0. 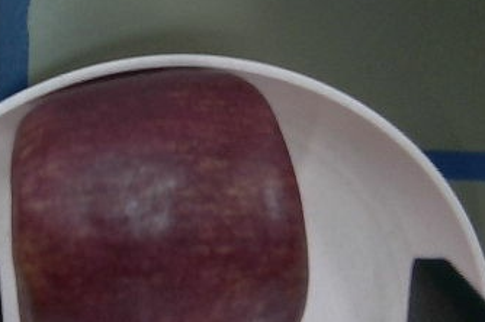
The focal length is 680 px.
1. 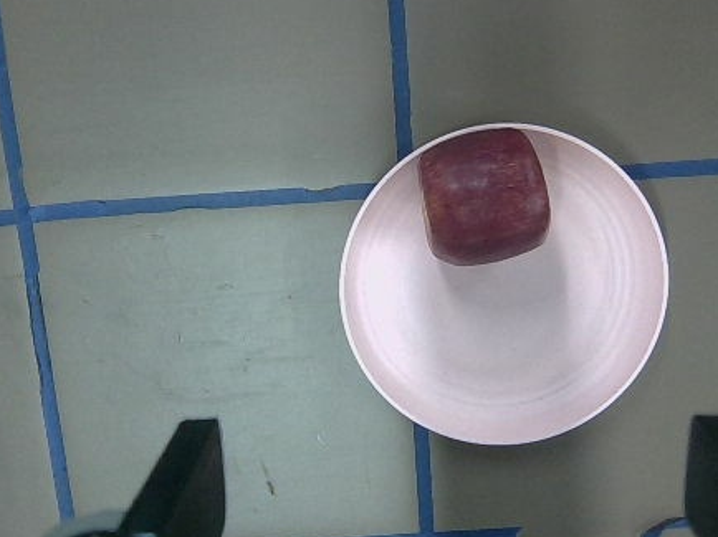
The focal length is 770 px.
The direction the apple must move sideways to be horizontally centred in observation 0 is right.
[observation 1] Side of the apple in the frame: right.
